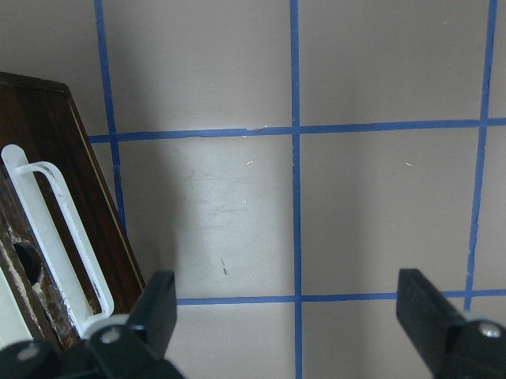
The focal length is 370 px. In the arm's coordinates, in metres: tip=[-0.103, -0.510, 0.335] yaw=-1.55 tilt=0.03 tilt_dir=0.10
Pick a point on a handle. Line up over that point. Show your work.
Handle: pixel (20, 170)
Going straight down, the gripper lands at: (274, 173)
Error right in the picture ~ -0.223 m
Error up in the picture ~ 0.028 m
Picture right, in the arm's axes = (cos(yaw), sin(yaw)) = (cos(-1.55), sin(-1.55)) = (0.021, -1.000)
Picture up, in the arm's axes = (-sin(yaw), cos(yaw)) = (1.000, 0.021)
Move = error right * picture right + error up * picture up = -0.223 * (0.021, -1.000) + 0.028 * (1.000, 0.021) = (0.023, 0.224) m
Goal = tip + move = (-0.103, -0.510) + (0.023, 0.224) = (-0.080, -0.286) m
Distance to move = sqrt(0.023**2 + 0.224**2) = 0.225 m
Lined up to begin with (within 0.02 m)? 0.225 >= 0.02, so no
